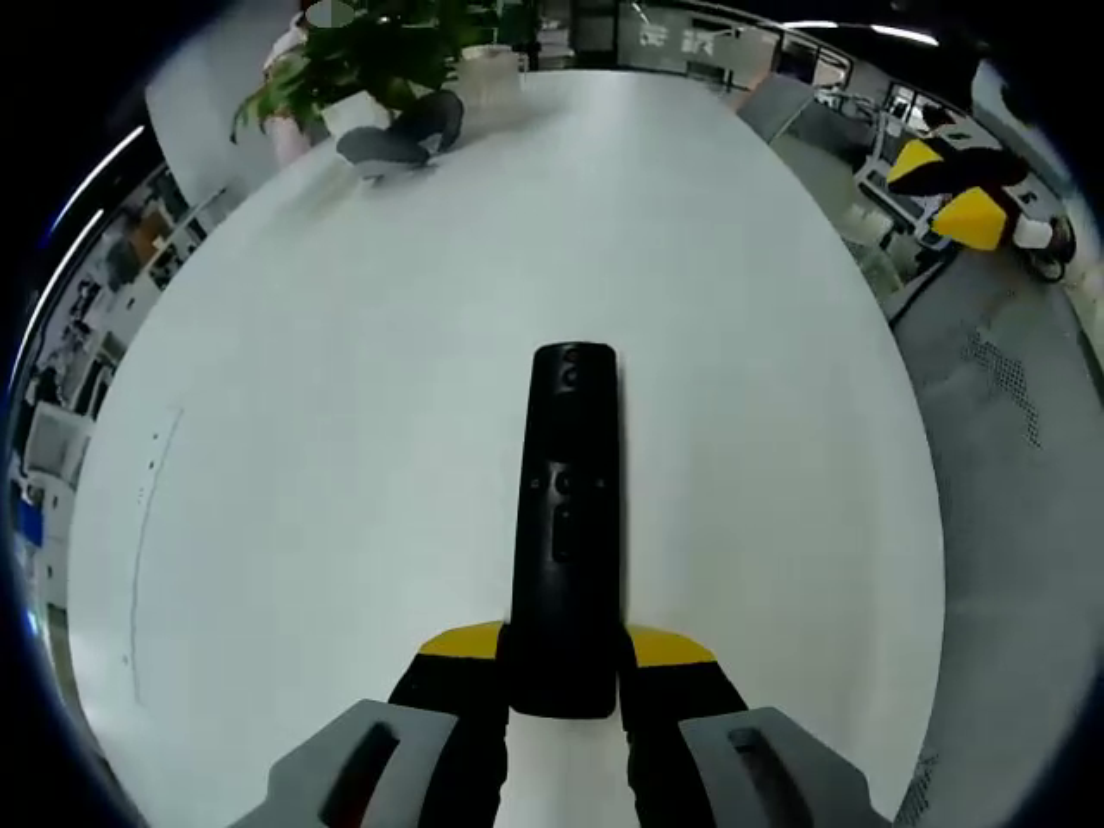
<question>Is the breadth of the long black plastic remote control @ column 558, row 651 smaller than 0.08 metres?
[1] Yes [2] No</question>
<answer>1</answer>
